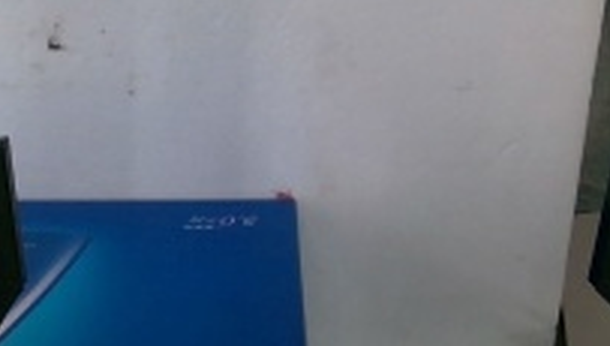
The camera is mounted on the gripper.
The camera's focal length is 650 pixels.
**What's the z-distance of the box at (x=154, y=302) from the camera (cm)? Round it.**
About 24 cm.

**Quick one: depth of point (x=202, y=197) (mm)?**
About 333 mm.

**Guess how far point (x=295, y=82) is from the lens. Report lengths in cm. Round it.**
32 cm or so.

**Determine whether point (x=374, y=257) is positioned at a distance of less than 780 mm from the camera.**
Yes

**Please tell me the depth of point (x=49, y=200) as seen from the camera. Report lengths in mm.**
It's roughly 329 mm from the lens.

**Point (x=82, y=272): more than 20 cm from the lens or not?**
Yes

